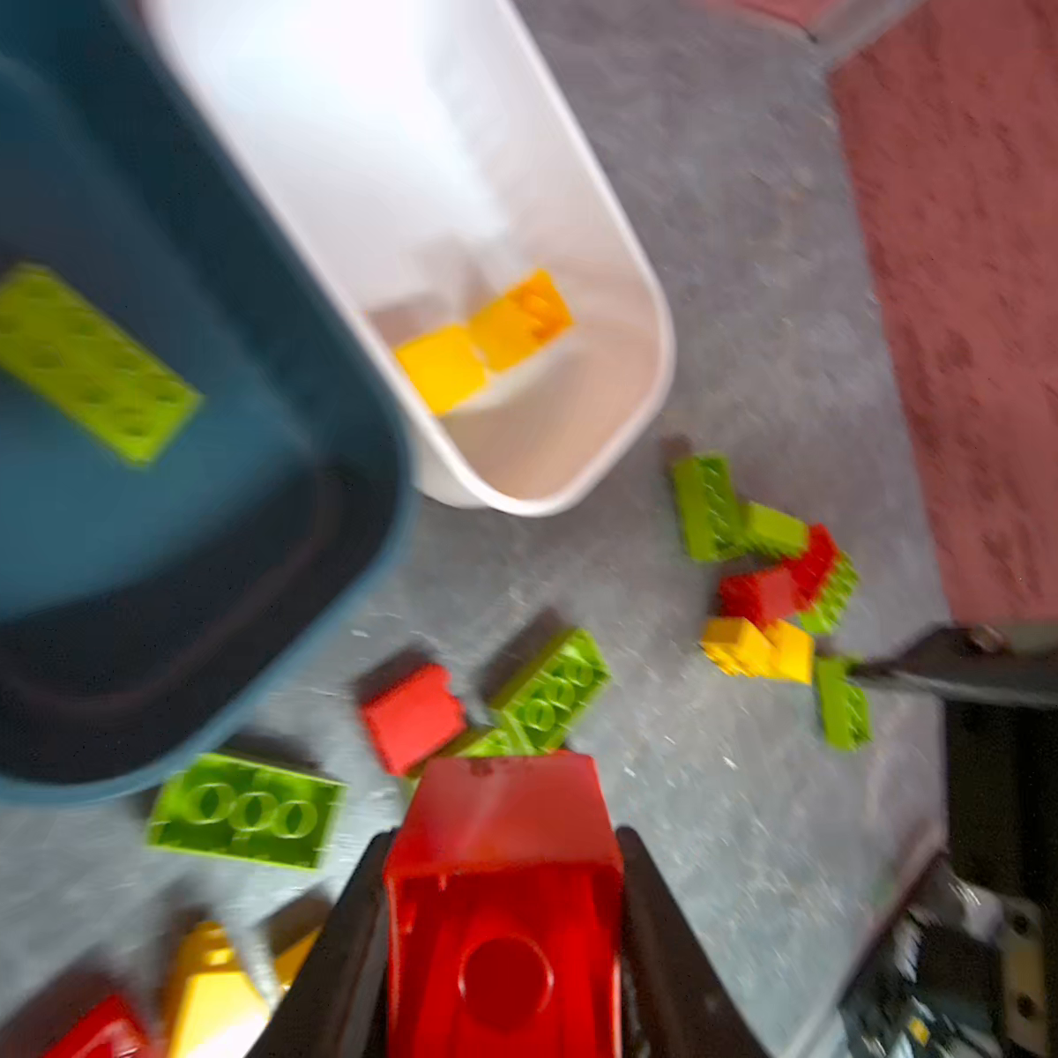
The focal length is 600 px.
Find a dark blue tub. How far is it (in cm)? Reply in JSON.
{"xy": [47, 607], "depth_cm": 21.0}
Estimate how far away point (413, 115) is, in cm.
31.7
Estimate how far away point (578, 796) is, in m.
0.10
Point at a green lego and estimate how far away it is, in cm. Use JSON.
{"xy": [241, 809], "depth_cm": 22.0}
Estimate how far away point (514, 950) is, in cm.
7.4
